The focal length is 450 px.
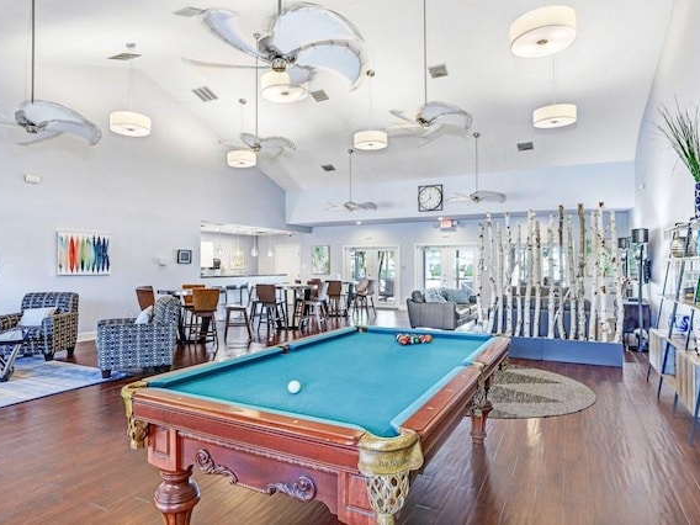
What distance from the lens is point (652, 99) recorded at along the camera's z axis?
24.9 feet

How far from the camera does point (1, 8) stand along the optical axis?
189 inches

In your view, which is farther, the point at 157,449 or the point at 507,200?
the point at 507,200

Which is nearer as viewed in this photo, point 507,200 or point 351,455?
point 351,455

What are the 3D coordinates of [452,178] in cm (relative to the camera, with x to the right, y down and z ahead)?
(254, -209, 1116)

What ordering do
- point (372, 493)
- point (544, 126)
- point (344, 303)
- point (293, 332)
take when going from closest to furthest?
1. point (372, 493)
2. point (544, 126)
3. point (293, 332)
4. point (344, 303)

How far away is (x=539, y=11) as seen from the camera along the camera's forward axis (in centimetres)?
396

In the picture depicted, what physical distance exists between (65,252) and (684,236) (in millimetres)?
8926

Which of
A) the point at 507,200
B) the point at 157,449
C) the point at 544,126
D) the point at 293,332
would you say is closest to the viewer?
the point at 157,449

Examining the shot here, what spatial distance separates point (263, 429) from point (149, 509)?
150 centimetres

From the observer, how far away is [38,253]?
23.8 ft

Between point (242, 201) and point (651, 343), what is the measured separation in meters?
9.19

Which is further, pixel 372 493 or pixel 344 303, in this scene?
pixel 344 303

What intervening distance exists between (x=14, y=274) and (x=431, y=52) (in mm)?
7434

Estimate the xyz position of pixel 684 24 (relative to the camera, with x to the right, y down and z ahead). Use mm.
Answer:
(4064, -2900, 5551)

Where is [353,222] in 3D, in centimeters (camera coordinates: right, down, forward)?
(8, -119, 1337)

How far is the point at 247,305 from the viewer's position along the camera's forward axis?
11.3m

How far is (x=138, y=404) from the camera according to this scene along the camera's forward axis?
5.82ft

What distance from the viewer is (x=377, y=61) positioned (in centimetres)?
735

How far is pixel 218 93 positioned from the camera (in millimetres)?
8812

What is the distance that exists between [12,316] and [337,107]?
6.55 meters

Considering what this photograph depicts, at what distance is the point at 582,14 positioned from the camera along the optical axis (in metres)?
6.05

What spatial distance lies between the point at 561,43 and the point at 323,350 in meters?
3.69
